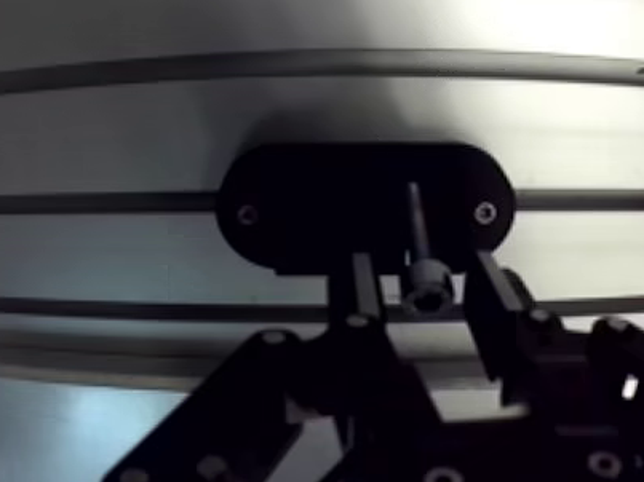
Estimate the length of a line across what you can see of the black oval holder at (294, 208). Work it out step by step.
Actual span ≈ 10.4 cm
Opposite edges: (214, 209), (515, 209)
Apparent span = 515 - 214 = 301 px
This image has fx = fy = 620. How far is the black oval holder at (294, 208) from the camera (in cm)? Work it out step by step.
Depth = focal length · actual span / apparent span = 620 · 10.4 / 301 = 21.4 cm
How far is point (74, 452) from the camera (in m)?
0.275
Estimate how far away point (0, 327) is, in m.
0.255
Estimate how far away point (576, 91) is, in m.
0.195
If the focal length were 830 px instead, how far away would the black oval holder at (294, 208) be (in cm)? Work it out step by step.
Depth = focal length · actual span / apparent span = 830 · 10.4 / 301 = 28.7 cm
